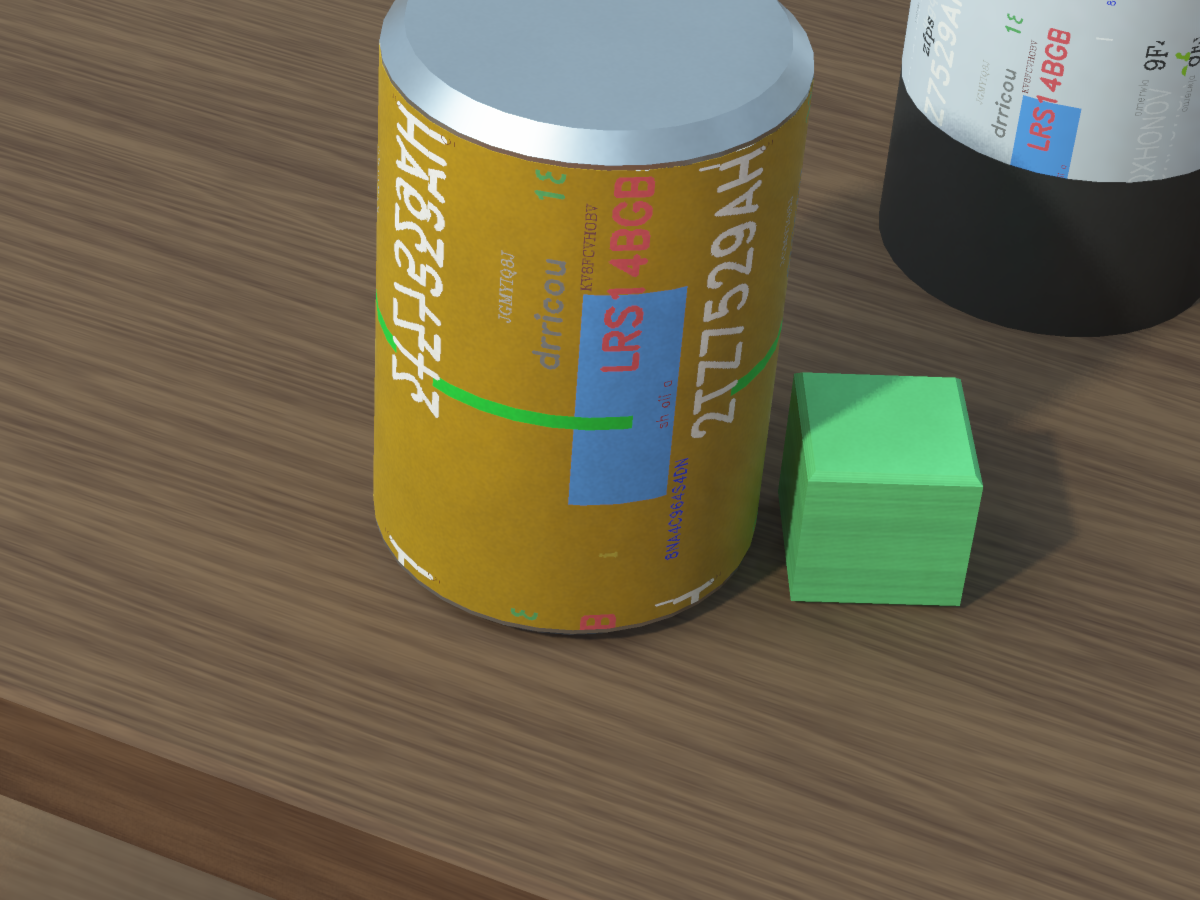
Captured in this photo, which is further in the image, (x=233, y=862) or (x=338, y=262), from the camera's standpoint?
(x=338, y=262)

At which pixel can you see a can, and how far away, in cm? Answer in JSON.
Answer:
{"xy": [581, 297], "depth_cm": 44.9}

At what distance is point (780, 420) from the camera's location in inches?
21.90

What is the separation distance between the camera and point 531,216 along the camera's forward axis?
440 mm

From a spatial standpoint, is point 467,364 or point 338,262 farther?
point 338,262

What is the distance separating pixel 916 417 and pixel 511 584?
0.08 m

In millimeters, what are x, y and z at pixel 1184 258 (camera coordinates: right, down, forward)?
(126, -41, 582)

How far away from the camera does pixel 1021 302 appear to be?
1.908ft

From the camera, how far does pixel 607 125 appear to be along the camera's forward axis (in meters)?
0.43

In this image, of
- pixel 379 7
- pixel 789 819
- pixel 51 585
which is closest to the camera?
pixel 789 819

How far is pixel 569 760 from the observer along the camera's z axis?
18.79 inches

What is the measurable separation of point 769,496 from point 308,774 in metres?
0.12

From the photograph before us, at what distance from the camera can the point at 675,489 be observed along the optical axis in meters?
0.48

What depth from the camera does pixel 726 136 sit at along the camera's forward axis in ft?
1.44

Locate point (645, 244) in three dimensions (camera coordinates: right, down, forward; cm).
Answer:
(0.7, -3.4, 44.3)

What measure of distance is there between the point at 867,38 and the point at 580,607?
239 millimetres

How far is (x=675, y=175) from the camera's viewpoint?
0.44 m

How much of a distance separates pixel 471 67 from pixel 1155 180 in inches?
7.07
